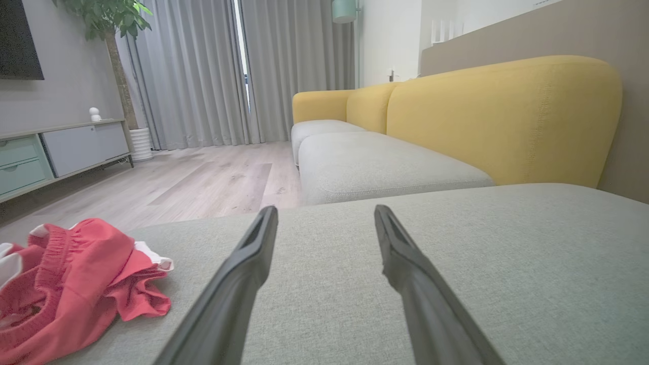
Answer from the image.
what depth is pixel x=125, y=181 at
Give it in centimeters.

209.2cm

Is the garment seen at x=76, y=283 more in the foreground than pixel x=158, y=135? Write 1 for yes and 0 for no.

1

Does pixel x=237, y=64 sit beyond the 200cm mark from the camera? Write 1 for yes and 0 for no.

1

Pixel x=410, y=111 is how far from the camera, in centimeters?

136.5cm

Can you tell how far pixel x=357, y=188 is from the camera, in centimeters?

68.2cm

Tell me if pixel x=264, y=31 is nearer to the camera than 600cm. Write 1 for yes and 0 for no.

1

